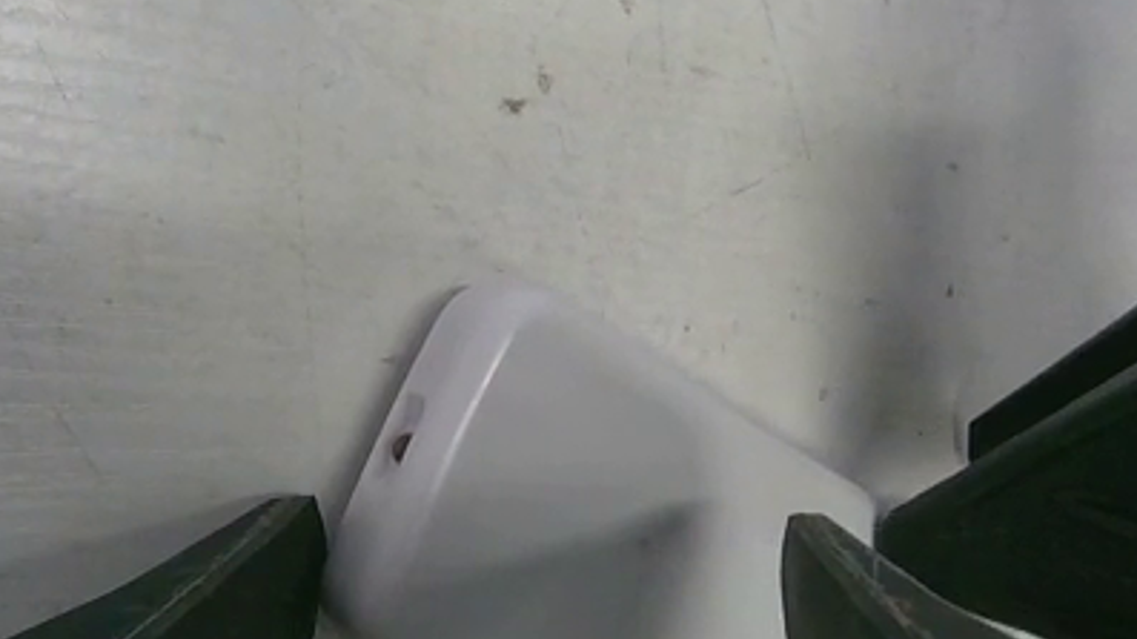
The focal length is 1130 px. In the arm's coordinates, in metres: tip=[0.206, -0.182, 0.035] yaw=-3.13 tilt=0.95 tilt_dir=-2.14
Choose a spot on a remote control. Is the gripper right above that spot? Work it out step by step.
Remote control: at (591, 563)
Spot straight below the gripper: (533, 527)
Gap right in the image: about 0.010 m
Gap up in the image: about -0.007 m
Image right, in the arm's axes = (cos(yaw), sin(yaw)) = (cos(-3.13), sin(-3.13)) = (-1.000, -0.012)
Image up, in the arm's axes = (-sin(yaw), cos(yaw)) = (0.012, -1.000)
Move = gap right * image right + gap up * image up = 0.010 * (-1.000, -0.012) + (-0.007) * (0.012, -1.000) = (-0.010, 0.007) m
New position = tip + move = (0.206, -0.182) + (-0.010, 0.007) = (0.196, -0.175) m
Distance to move = sqrt((-0.010)^2 + 0.007^2) = 0.012 m
Lined up (within 0.02 m)? 0.012 < 0.02, so yes
